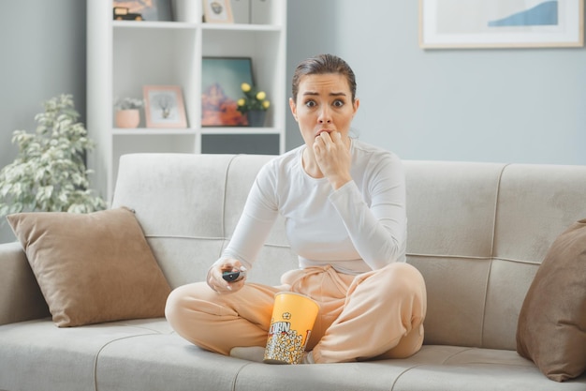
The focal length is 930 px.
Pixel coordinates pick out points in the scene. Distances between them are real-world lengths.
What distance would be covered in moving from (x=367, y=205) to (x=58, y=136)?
2129mm

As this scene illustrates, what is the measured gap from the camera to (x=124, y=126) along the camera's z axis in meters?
4.25

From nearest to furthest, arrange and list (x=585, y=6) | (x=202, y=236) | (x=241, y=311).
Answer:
1. (x=241, y=311)
2. (x=202, y=236)
3. (x=585, y=6)

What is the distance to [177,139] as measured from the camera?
4527 mm

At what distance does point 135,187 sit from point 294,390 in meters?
1.13

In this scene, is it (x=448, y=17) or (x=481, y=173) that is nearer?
(x=481, y=173)

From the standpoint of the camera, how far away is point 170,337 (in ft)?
8.20

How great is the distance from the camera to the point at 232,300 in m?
2.32

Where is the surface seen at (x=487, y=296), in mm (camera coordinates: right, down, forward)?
(514, 267, 2471)

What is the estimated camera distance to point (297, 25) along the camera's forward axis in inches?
185

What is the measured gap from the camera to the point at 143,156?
9.97ft

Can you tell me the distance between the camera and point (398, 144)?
14.5 feet

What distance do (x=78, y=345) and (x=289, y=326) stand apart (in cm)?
63

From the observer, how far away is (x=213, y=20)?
441cm

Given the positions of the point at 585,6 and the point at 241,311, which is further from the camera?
the point at 585,6

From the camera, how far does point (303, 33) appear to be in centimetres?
468

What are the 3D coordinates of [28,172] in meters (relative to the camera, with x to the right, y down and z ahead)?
(-1.10, -0.09, 3.88)

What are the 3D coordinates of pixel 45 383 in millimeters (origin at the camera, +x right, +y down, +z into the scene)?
(-644, 487, 2430)

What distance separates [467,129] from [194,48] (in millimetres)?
1307

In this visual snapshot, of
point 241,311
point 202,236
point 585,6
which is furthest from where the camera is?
point 585,6

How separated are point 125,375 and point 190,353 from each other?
0.57 ft

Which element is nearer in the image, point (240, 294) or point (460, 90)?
point (240, 294)

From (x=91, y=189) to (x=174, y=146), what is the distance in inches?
21.4
